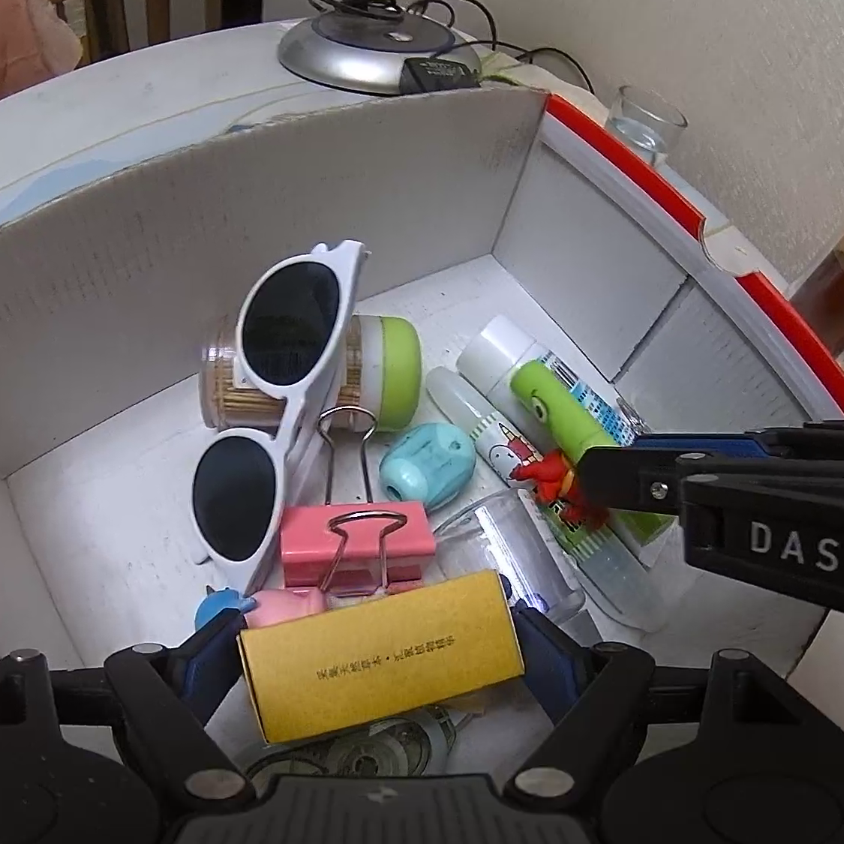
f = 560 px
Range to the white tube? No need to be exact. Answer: 224 mm.
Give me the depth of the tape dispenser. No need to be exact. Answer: 164 mm.
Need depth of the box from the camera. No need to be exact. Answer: 165 mm.
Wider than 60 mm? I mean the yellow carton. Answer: No.
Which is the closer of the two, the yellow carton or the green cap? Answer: The yellow carton.
